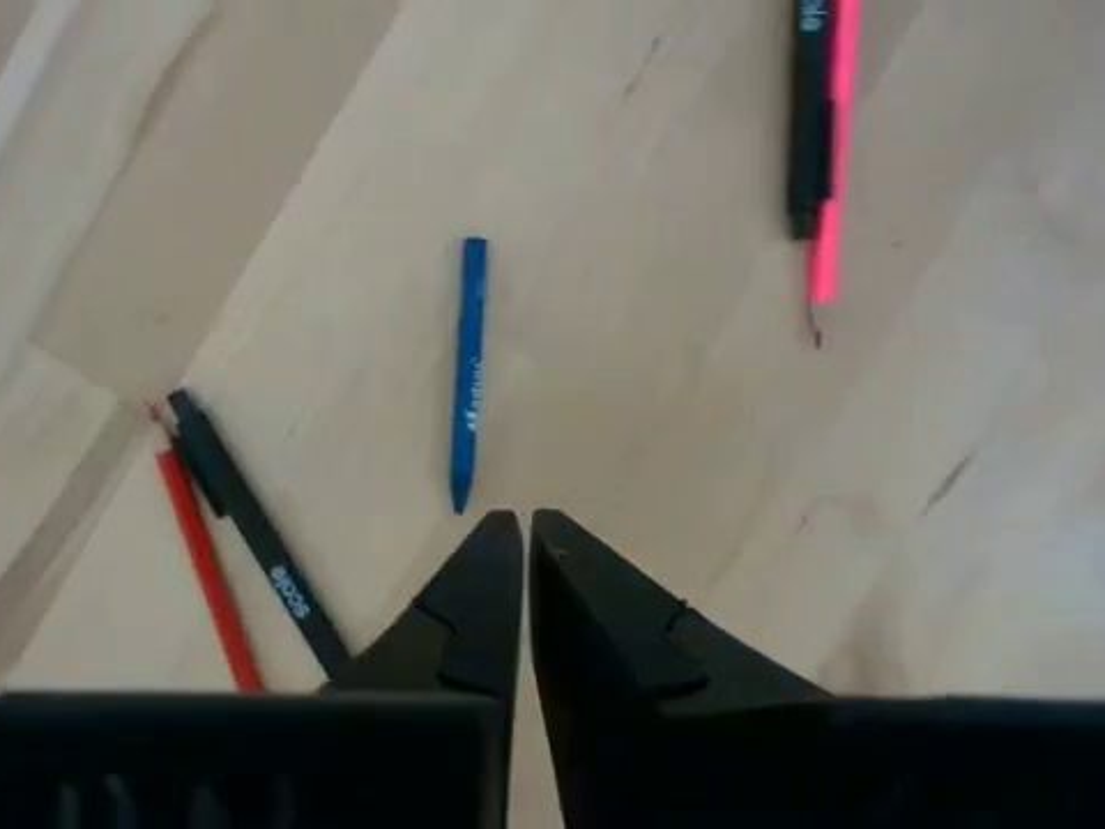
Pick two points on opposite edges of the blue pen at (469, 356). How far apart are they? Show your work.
Real size ≈ 8.8 cm
Endpoints: (462, 512), (475, 238)
Apparent size = √((475 − 462)² + (512 − 238)²) = 274 px
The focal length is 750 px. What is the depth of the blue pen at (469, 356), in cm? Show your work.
Distance = focal length × real size ÷ apparent size = 750 × 8.8 ÷ 274 = 24.1 cm
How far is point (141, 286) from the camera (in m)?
0.23
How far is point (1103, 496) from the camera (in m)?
0.26
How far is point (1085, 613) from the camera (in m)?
0.26
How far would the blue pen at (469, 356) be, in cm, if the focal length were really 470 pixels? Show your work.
Distance = focal length × real size ÷ apparent size = 470 × 8.8 ÷ 274 = 15.1 cm
